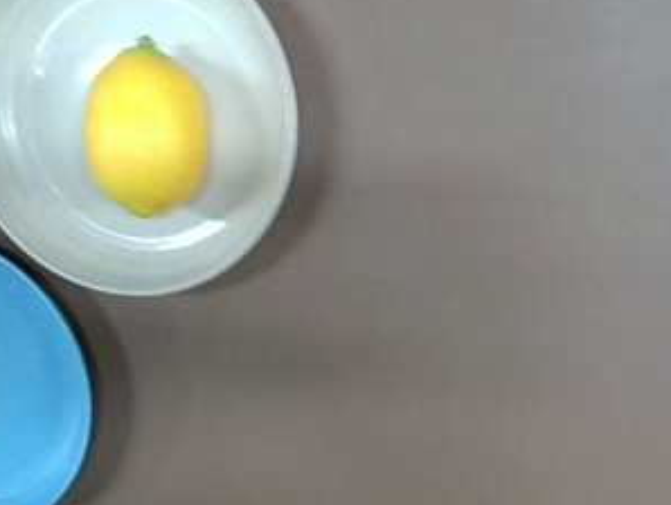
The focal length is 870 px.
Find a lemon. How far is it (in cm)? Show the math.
Pixel: (145, 129)
Edge pixels: (146, 39), (146, 217)
Span in the image = 217 - 39 = 178 px
Real span: about 9.3 cm
Distance from the camera = focal length * real span / span in the image = 870 * 9.3 / 178 = 45.5 cm
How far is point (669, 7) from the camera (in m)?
0.457
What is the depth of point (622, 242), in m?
0.489
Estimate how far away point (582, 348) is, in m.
0.507
